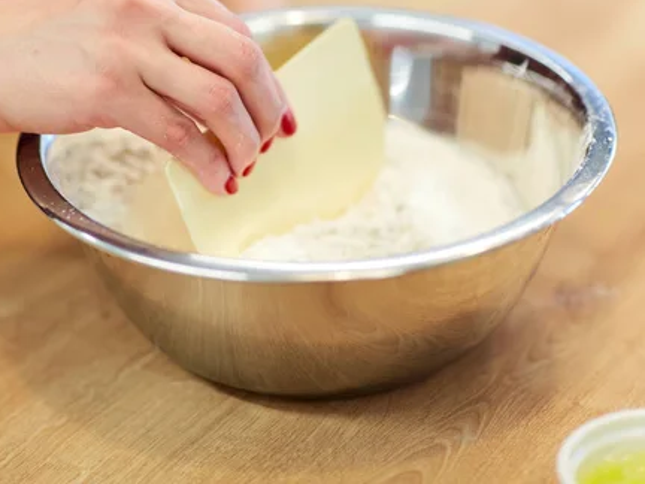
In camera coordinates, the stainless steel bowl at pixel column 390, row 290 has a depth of 631 mm.
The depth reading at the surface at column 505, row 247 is 633 mm.
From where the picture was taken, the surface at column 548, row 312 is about 742 mm away.
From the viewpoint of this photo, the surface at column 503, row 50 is 795 mm away.
